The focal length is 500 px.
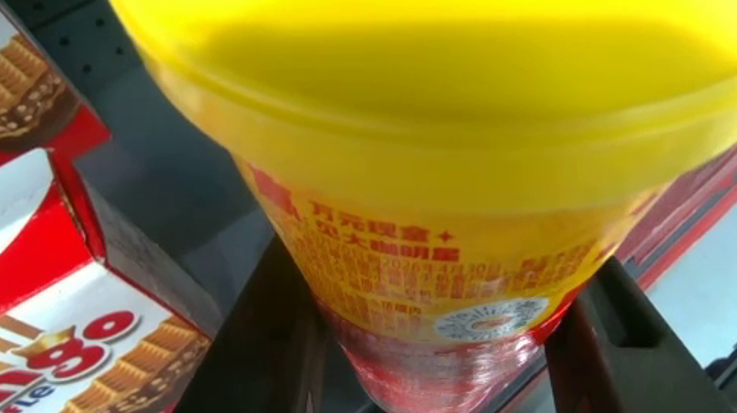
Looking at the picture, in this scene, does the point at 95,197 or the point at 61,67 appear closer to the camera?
the point at 95,197

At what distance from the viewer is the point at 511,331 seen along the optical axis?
0.069m

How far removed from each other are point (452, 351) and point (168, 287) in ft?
0.459

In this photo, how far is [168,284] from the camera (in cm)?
18.9

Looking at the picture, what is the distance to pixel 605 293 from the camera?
8.3 centimetres

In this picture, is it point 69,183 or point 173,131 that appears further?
point 173,131

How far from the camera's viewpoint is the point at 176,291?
0.635 ft

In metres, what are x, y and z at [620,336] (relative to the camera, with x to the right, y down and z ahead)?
(0.039, 0.020, 0.077)

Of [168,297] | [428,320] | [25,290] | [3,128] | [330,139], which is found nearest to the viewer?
[330,139]

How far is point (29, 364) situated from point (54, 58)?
246mm

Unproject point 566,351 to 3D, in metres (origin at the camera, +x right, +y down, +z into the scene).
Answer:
(0.034, 0.025, 0.086)

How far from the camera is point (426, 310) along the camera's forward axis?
0.199ft

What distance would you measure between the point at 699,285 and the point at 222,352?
1331 millimetres

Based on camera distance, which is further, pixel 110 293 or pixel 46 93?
pixel 46 93

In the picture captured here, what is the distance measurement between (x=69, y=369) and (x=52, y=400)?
17 mm

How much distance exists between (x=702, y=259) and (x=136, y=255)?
51.82 inches

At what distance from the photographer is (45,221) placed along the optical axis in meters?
0.142

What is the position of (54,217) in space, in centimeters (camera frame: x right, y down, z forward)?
(-8.5, 0.3, 14.2)

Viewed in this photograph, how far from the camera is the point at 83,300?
5.76 inches

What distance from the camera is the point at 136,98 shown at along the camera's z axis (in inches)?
13.97

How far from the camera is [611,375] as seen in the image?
0.069m

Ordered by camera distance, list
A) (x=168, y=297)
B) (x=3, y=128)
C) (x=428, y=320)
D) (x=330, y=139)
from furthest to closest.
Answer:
(x=3, y=128)
(x=168, y=297)
(x=428, y=320)
(x=330, y=139)

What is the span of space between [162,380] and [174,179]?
0.479 feet
